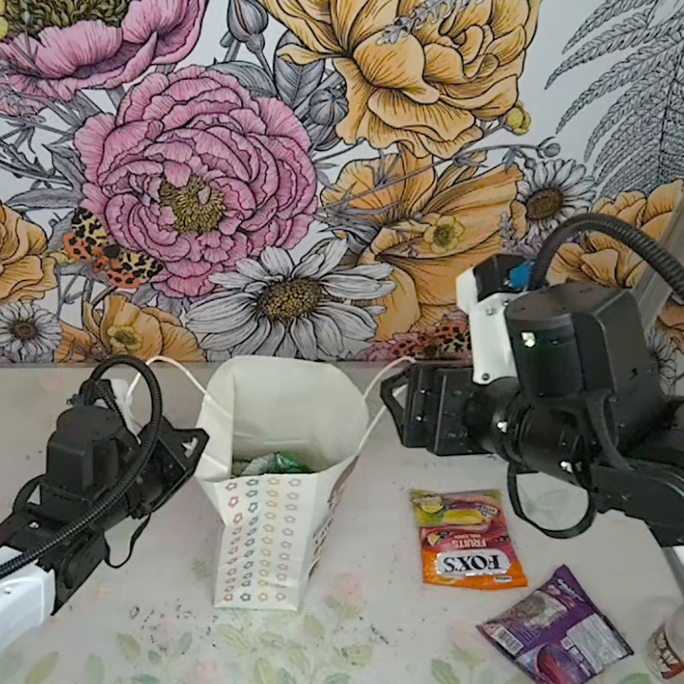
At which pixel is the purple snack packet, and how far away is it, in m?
(558, 635), 0.892 m
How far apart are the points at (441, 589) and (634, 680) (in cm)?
25.0
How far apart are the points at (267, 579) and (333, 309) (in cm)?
48.9
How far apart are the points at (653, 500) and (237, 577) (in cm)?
57.7
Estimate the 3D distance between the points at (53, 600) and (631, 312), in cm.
46.7
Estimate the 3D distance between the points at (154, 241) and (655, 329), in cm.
80.8
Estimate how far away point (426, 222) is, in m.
1.063
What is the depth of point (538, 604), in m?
0.930
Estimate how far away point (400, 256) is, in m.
1.110
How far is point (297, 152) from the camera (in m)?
0.983
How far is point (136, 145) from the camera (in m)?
0.973
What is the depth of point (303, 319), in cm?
120.4
